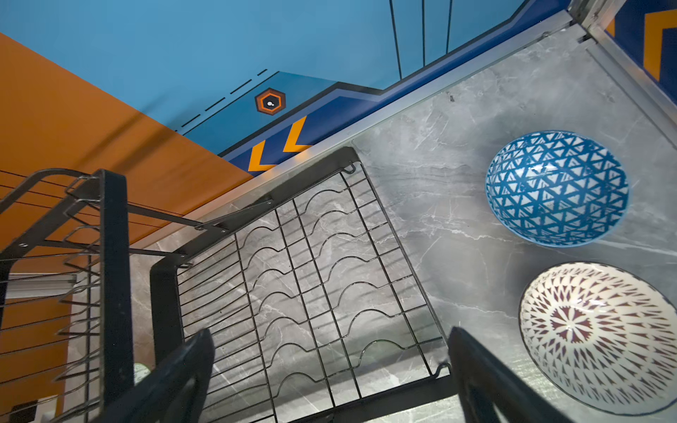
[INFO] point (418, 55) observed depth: 351 mm
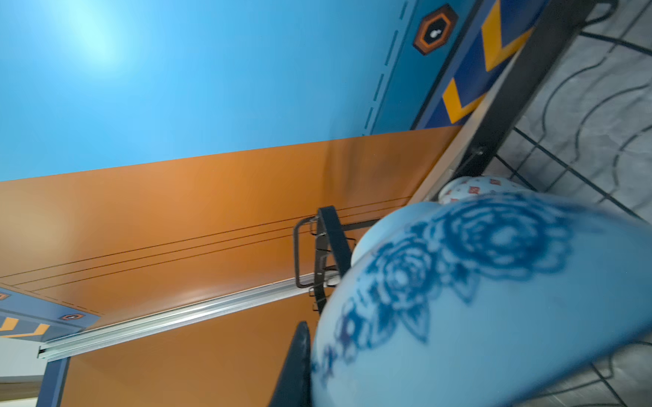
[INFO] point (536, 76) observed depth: 240 mm
